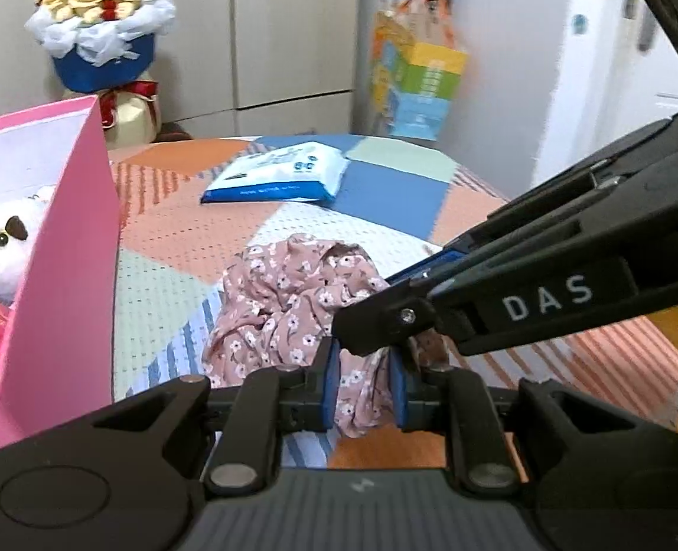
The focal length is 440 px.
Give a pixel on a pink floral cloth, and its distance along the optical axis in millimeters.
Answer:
[290, 300], 167 millimeters

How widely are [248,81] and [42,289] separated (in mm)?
986

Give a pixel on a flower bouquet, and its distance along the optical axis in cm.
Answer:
(104, 29), 53.5 cm

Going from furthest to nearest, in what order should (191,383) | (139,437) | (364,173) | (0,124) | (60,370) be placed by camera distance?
1. (364,173)
2. (0,124)
3. (60,370)
4. (191,383)
5. (139,437)

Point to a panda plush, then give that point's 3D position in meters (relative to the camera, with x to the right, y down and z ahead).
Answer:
[4, 247], at (-0.207, -0.013, 0.214)

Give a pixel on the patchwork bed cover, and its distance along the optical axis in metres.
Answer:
(178, 271), 0.307 metres

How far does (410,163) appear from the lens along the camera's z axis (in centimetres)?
47.8

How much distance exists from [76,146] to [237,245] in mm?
146

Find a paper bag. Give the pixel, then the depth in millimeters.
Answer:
(414, 82), 740 millimeters

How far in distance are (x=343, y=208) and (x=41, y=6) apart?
2.091 ft

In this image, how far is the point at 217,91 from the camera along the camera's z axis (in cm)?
96.8

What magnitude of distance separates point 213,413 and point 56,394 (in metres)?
0.087

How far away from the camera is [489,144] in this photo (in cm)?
77.0

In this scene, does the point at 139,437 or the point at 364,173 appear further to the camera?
the point at 364,173

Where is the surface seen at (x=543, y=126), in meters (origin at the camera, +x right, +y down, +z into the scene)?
(0.338, -0.245, 0.646)

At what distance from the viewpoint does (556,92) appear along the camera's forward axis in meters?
0.600

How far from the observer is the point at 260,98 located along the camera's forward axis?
1040mm

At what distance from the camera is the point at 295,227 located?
34.7cm

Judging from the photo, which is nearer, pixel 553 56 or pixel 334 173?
pixel 334 173

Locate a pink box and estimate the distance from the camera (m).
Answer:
[54, 259], 0.160 m

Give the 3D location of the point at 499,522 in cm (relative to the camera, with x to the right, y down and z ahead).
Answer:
(2.2, 3.5, 5.1)

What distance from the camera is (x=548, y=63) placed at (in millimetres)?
588

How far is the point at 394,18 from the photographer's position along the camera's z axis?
0.783m
